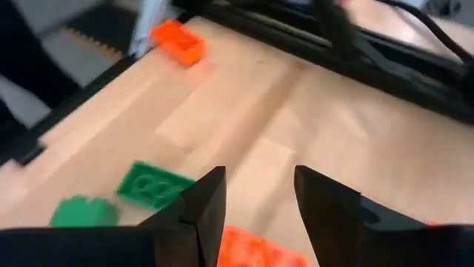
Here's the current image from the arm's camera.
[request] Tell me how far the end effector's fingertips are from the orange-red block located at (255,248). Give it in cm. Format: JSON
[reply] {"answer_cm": 9.0}
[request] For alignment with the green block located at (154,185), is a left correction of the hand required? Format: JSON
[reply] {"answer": true}
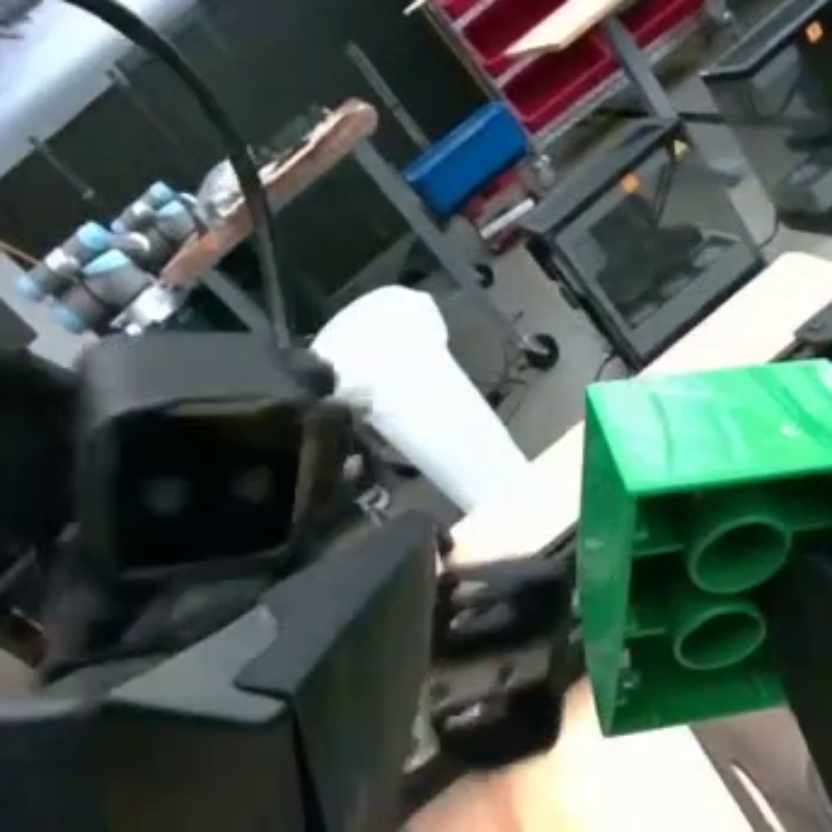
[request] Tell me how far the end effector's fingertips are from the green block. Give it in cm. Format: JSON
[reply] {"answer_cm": 2.1}
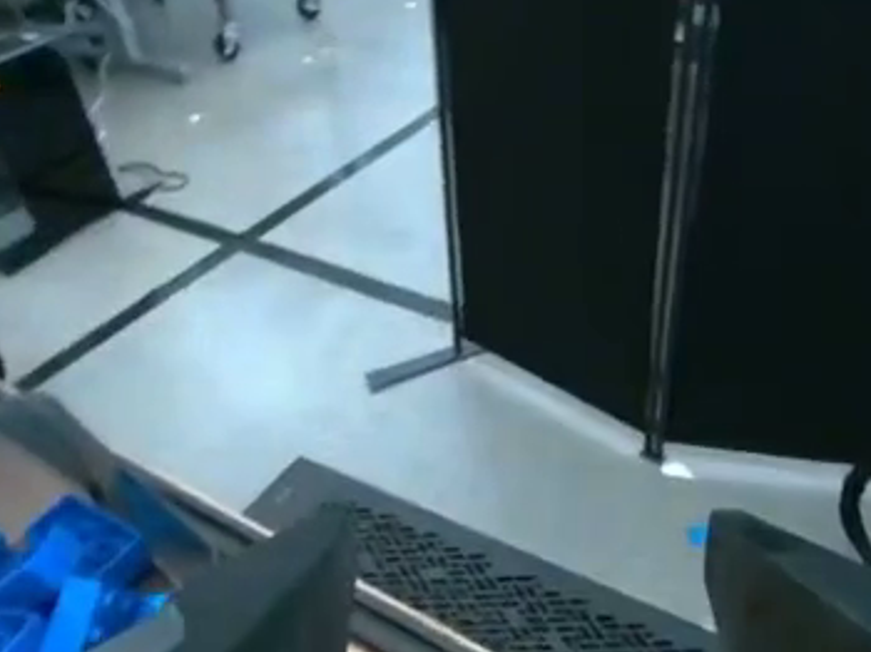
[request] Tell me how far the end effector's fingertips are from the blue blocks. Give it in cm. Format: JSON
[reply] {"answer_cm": 35.7}
